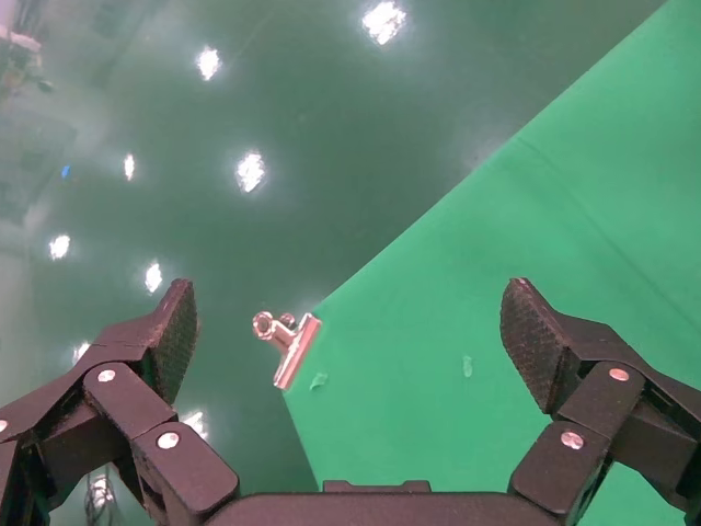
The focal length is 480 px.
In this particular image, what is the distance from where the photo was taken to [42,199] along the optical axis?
87.3cm

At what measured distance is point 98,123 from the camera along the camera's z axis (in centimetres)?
76.5

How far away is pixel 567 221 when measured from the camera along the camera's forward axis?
0.323 metres

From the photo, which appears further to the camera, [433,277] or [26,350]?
[26,350]

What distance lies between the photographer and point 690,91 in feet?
0.964

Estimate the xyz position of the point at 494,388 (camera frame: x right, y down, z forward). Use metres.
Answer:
(0.099, 0.087, 0.337)

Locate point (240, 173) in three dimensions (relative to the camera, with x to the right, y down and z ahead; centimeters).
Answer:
(-12.4, -10.0, 52.9)

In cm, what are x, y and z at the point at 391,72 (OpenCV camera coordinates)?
(3.5, -16.8, 42.5)

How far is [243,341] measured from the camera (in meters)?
0.492

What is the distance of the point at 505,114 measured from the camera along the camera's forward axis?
1.175 feet

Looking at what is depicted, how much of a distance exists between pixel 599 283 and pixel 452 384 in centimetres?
12.1

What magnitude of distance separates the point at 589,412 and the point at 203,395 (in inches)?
19.25

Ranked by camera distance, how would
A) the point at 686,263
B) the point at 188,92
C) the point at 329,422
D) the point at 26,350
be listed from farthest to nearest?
the point at 26,350
the point at 188,92
the point at 329,422
the point at 686,263

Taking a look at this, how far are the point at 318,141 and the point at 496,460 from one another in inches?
12.46

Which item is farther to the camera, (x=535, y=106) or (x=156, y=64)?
(x=156, y=64)

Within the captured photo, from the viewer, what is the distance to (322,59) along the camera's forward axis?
477 millimetres

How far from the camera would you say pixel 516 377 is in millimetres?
329

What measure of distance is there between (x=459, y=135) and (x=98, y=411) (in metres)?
0.339

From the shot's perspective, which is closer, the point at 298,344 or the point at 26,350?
the point at 298,344

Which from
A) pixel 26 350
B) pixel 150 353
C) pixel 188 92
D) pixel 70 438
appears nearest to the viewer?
pixel 70 438

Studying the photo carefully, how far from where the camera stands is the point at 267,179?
50.2 centimetres

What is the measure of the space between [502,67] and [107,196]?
60.0cm

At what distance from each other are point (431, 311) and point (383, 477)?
0.450 feet
